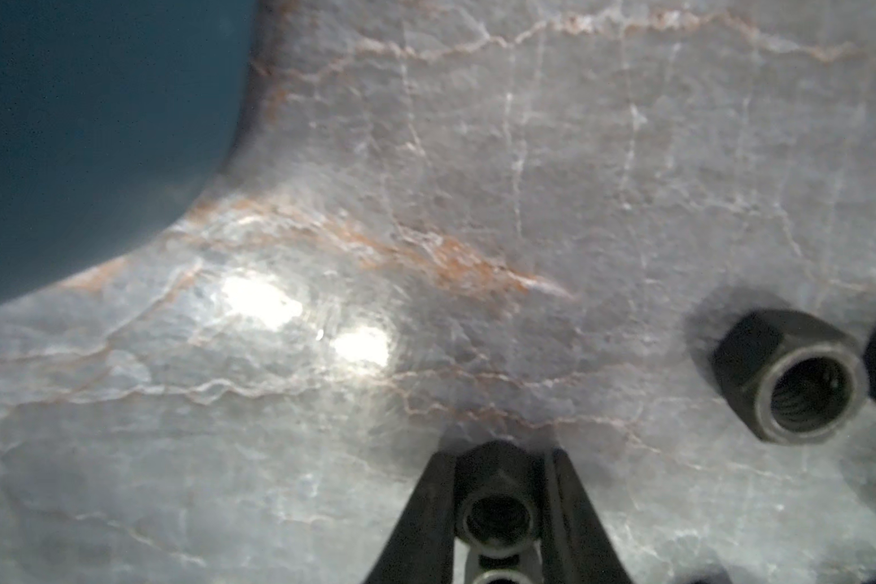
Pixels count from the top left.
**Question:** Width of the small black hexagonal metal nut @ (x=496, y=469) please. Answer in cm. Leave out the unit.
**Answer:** 1.8

